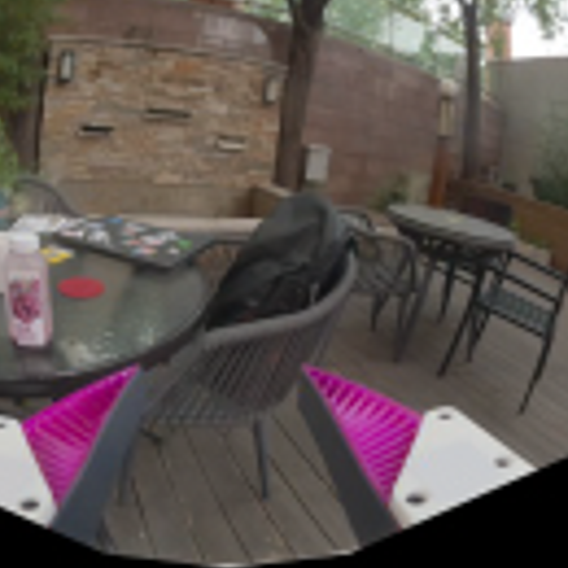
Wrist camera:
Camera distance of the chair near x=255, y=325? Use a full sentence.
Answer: The chair near x=255, y=325 sits 0.706m from the camera.
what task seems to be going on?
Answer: not clear, maybe handling something on the table
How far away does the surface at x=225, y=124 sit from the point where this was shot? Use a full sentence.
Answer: The estimated depth of the surface at x=225, y=124 from the camera is 3.674m.
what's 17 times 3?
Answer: it's 51
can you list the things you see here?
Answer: there are two tables, several chairs, a black bag, a bottle of pink stuff, a red disc, a laptop-like thing covered in stickers, trees and a stone wall.
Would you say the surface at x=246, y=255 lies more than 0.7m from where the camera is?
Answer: yes
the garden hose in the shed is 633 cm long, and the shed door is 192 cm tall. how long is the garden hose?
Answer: the garden hose is 633 cm long.
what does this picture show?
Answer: it's an outdoor patio with wooden decking, tables and chairs, seen from a gripper with pink fingers.
